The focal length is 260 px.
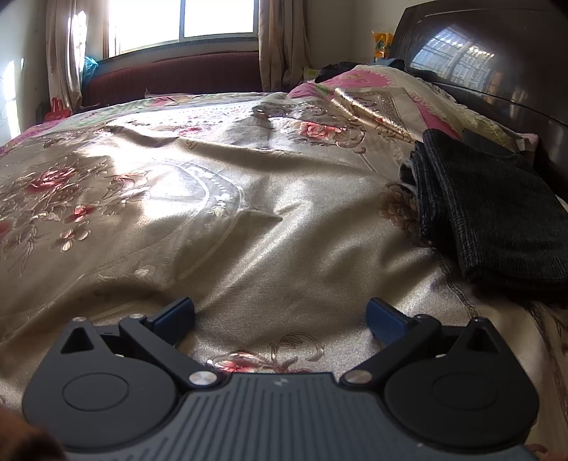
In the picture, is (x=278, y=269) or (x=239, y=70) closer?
(x=278, y=269)

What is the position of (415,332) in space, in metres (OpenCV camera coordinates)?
(0.044, 0.031, 0.074)

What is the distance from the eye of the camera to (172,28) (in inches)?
64.17

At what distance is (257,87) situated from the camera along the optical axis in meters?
1.788

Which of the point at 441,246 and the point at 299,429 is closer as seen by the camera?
the point at 299,429

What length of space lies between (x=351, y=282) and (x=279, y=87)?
2042 millimetres

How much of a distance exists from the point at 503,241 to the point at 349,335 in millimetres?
133

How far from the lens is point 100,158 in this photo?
332mm

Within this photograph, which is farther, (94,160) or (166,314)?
(94,160)

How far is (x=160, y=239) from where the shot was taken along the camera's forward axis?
0.170 meters

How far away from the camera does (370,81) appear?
0.606 metres

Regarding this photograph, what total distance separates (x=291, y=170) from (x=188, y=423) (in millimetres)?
272

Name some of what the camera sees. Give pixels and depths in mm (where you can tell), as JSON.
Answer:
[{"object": "dark wooden headboard", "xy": [497, 71]}, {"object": "dark grey pants", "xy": [492, 209], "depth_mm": 162}]

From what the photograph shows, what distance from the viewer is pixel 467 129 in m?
0.406

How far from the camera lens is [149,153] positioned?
358 millimetres

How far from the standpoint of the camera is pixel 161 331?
0.094 m

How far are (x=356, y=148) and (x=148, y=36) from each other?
8.062 feet

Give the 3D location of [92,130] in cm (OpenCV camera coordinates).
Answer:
(-48.9, -28.1, 51.8)
